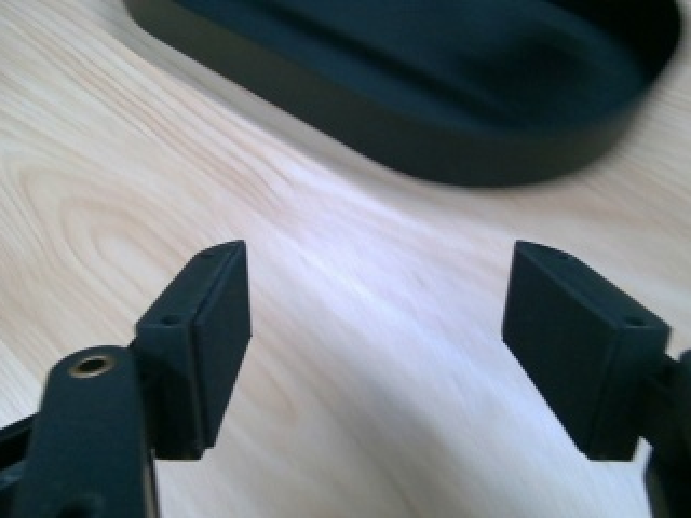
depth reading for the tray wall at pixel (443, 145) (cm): 16
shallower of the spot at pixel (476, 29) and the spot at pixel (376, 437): spot at pixel (376, 437)
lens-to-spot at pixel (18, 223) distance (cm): 18
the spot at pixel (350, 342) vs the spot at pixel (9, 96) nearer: spot at pixel (350, 342)
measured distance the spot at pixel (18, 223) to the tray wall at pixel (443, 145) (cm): 16
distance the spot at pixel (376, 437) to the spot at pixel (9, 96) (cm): 23
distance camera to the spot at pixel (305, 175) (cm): 19
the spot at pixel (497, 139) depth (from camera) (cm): 16
